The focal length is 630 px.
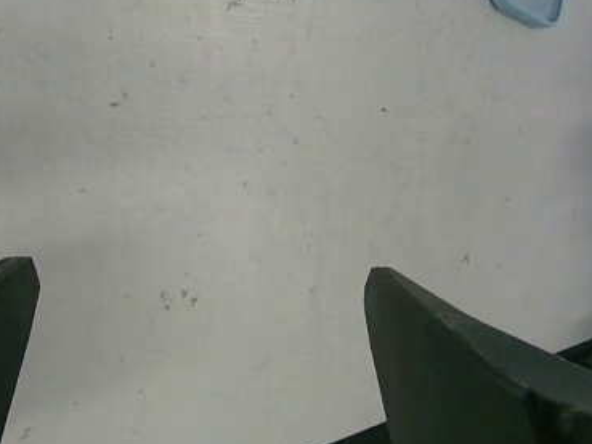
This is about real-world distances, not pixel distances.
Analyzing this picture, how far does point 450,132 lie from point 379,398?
184 mm

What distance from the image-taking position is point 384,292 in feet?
0.45

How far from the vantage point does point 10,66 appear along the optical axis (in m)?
0.24

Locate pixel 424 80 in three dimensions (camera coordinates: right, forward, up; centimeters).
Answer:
(7.9, 40.4, 8.9)

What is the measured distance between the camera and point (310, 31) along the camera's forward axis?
13.27 inches

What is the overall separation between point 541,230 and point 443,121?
16.3 cm

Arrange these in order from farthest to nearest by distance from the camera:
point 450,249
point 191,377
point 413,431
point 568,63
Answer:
1. point 568,63
2. point 450,249
3. point 191,377
4. point 413,431

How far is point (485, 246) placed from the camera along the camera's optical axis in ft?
1.59

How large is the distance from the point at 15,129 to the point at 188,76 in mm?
86

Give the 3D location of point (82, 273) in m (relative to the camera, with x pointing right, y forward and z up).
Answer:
(-0.096, 0.276, -0.023)

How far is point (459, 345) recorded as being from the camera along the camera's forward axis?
99 millimetres

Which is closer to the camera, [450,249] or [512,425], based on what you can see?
[512,425]

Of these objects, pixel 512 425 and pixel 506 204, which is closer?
pixel 512 425

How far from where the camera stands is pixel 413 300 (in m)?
0.12

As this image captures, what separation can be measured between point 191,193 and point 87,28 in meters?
0.09

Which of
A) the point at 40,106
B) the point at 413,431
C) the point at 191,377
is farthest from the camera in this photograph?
the point at 191,377

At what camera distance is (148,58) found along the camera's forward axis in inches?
10.94

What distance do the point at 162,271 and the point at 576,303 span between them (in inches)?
17.06

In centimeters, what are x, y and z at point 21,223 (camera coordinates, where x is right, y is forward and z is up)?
(-11.5, 25.3, -0.1)

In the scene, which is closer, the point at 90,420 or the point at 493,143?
the point at 90,420

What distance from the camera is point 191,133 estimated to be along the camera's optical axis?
30.1cm

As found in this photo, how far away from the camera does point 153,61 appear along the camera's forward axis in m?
0.28

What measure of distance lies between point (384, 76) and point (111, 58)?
175 mm
